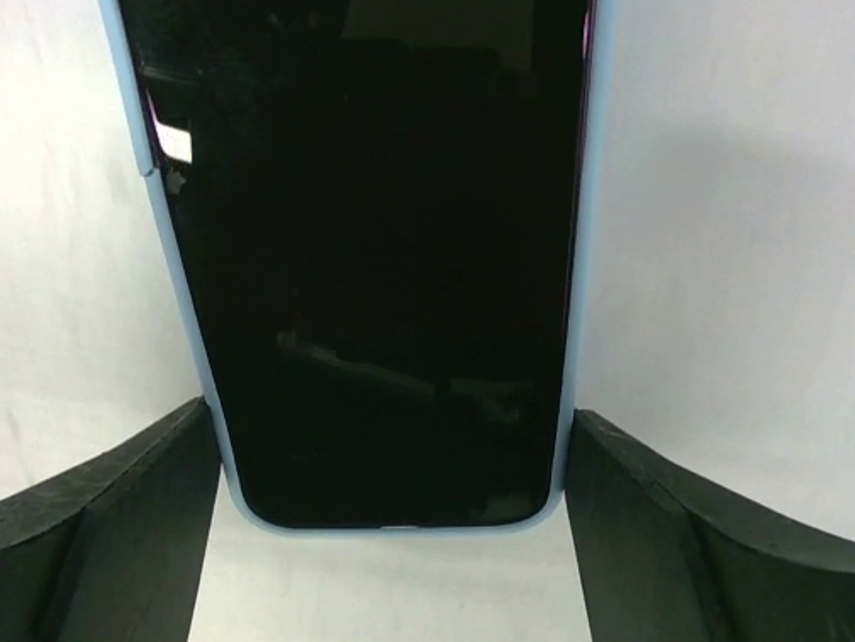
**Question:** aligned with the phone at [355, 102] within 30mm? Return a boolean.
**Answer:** false

